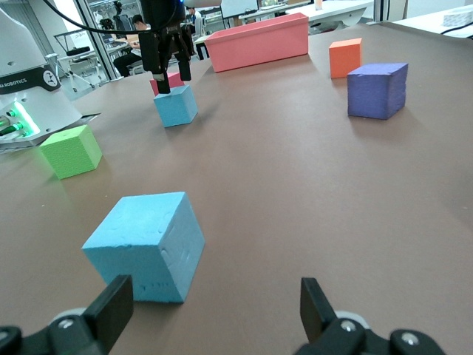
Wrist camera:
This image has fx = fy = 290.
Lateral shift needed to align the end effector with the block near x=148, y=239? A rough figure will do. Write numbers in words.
Left five centimetres
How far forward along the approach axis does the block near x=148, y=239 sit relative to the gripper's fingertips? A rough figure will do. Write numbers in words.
Three centimetres
